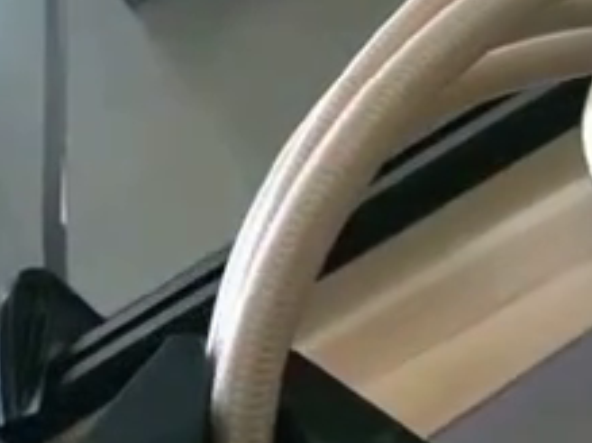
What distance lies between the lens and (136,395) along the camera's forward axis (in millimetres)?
88

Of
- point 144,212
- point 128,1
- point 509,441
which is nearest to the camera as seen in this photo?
point 509,441

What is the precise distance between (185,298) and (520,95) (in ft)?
0.454

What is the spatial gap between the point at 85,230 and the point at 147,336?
1881 millimetres

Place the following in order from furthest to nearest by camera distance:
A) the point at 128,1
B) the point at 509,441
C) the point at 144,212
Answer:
the point at 128,1, the point at 144,212, the point at 509,441

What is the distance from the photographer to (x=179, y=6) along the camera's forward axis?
2694 mm

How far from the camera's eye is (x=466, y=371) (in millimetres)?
267

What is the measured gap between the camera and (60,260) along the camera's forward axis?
211.9 cm

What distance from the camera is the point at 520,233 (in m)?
0.291

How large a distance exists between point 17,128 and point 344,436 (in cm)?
287.8

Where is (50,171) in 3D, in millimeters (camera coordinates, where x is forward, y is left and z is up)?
(2468, 716, 146)

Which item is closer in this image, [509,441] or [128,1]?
[509,441]

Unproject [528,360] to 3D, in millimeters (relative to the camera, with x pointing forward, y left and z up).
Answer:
(260, -64, -39)

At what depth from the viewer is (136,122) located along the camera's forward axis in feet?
7.775

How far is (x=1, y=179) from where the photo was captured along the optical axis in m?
2.596

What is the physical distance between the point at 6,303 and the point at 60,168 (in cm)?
216.9

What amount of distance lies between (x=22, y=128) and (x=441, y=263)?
2.652 metres

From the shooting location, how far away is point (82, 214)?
7.243 ft

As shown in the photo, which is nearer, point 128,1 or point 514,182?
point 514,182

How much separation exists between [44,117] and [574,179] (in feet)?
8.535

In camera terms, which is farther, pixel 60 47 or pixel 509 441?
pixel 60 47

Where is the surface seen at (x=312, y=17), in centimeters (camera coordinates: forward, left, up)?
(224.7, -3.1, 51.4)

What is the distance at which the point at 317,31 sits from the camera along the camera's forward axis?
220.1cm
